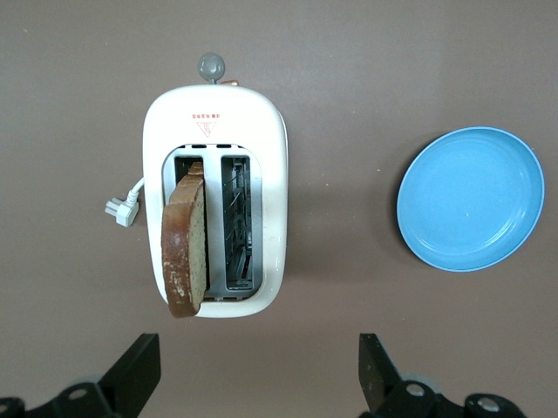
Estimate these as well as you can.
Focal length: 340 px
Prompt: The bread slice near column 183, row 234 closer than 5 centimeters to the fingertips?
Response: No.

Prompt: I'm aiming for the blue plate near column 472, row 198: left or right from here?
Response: Right.

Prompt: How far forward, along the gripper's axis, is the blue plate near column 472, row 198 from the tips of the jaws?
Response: Roughly 12.2 inches.

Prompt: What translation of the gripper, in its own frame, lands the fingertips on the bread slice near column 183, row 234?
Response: 2.4 inches to the left, 1.6 inches up and 3.2 inches forward.

